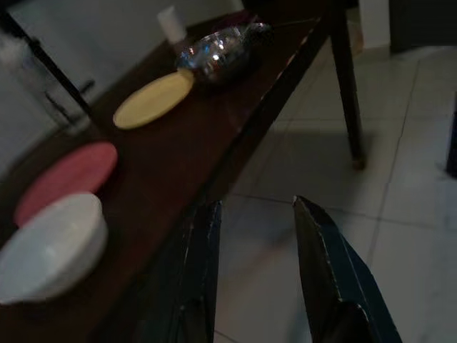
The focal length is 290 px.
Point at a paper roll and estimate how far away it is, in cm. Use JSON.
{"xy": [173, 28], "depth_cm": 97.9}
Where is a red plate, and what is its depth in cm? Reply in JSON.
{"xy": [84, 169], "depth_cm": 55.7}
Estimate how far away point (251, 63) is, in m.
0.599
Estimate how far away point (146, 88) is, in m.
0.725
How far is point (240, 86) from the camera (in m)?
0.538
